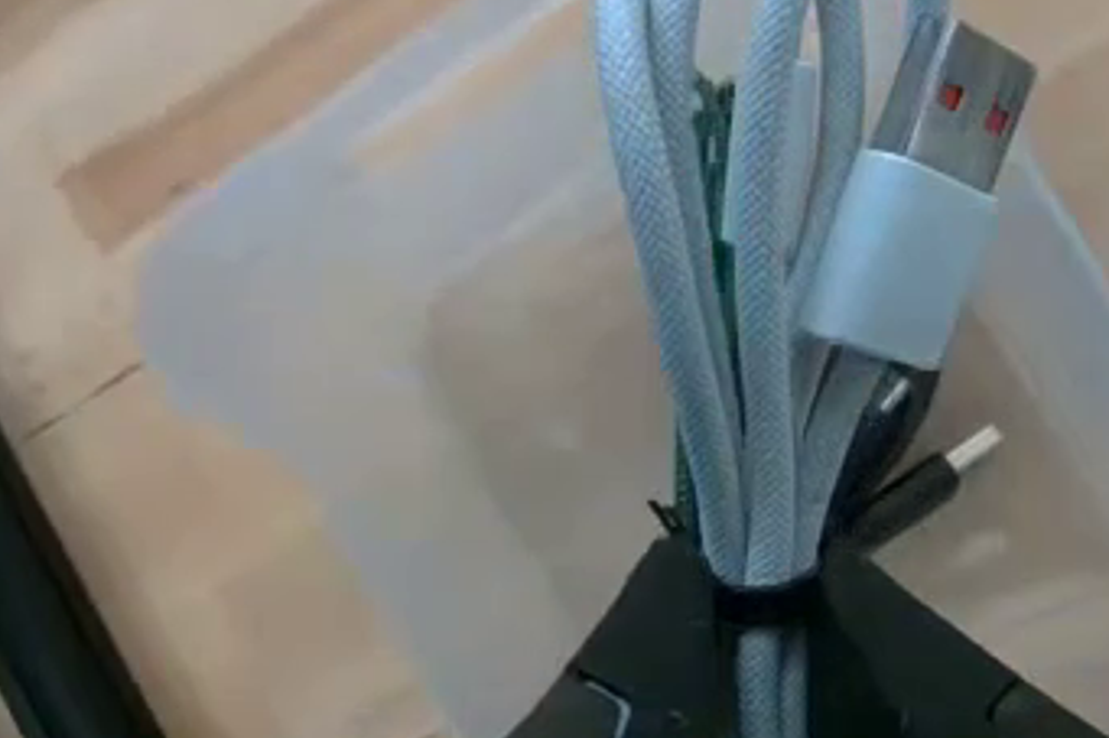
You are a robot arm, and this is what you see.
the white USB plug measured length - 3.2 centimeters
